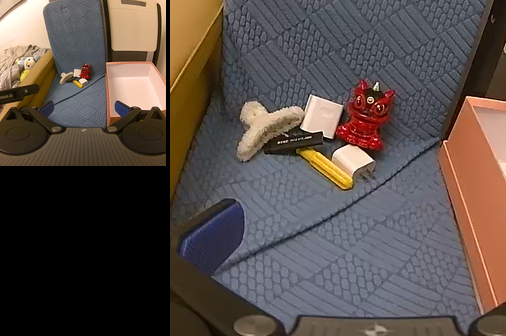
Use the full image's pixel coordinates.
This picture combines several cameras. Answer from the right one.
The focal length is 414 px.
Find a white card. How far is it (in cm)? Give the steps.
Position in the image: (323, 115)
Opposite edges: (304, 111), (338, 122)
Size in pixels = √((338 − 304)² + (122 − 111)²) = 36 px
Physical size ≈ 5.5 cm
Distance from the camera = focal length × physical size ÷ size in pixels = 414 × 5.5 ÷ 36 = 63.2 cm
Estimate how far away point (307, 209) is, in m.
0.530
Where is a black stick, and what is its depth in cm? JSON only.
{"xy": [294, 143], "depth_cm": 59.8}
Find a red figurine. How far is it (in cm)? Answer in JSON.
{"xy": [367, 121], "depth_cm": 61.2}
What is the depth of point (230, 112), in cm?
61.6
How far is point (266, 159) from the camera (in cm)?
58.4
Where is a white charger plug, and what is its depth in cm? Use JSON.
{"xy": [353, 162], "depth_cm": 59.1}
